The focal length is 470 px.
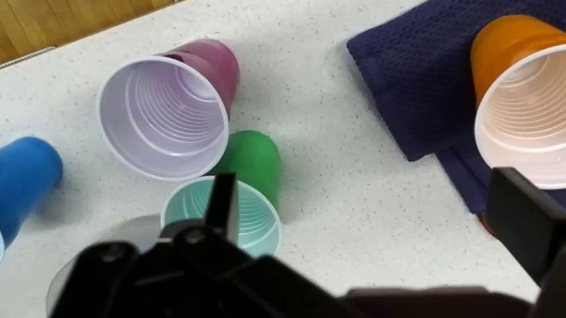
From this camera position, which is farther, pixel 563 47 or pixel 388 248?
pixel 388 248

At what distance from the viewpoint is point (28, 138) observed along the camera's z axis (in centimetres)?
46.9

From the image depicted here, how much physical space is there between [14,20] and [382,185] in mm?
1360

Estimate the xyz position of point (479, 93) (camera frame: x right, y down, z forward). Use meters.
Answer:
(0.133, -0.044, 0.318)

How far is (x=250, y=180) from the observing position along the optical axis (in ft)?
1.179

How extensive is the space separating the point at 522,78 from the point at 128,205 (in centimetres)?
39.6

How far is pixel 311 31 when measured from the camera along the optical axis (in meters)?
0.394

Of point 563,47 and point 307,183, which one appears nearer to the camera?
point 563,47

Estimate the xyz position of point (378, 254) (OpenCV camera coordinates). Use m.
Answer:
(0.099, 0.099, 0.488)

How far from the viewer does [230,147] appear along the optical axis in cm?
41.3

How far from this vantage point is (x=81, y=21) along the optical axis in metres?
1.334

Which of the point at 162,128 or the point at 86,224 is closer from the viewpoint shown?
the point at 162,128

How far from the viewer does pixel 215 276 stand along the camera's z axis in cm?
9.9

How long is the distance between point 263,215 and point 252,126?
104 mm

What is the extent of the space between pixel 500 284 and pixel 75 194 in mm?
455

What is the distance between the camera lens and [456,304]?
0.096 metres

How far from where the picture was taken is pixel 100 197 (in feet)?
1.638

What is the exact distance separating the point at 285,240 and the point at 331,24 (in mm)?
229

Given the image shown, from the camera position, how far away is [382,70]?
0.382m

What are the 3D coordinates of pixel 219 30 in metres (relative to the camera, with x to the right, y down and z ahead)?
(-0.055, -0.113, 0.403)

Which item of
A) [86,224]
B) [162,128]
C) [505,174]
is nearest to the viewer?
[505,174]

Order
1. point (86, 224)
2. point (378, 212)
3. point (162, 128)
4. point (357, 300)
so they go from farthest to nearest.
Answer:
point (86, 224), point (378, 212), point (162, 128), point (357, 300)

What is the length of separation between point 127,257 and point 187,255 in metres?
0.014
